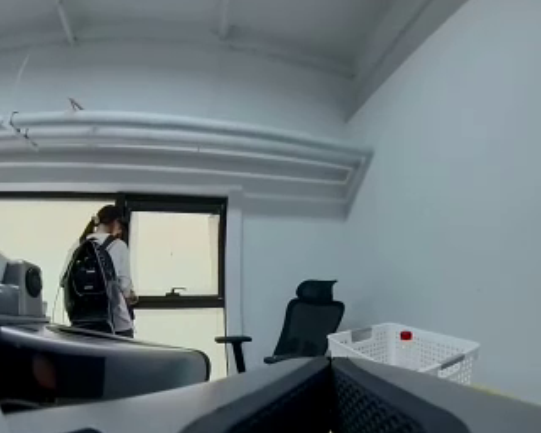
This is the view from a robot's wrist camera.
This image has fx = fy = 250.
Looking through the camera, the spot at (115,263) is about 1.6m away.
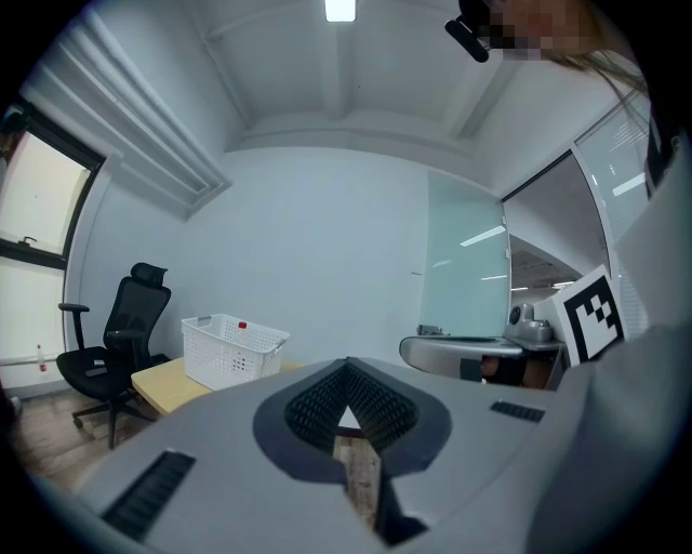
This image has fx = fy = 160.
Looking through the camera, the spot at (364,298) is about 1.2m away.
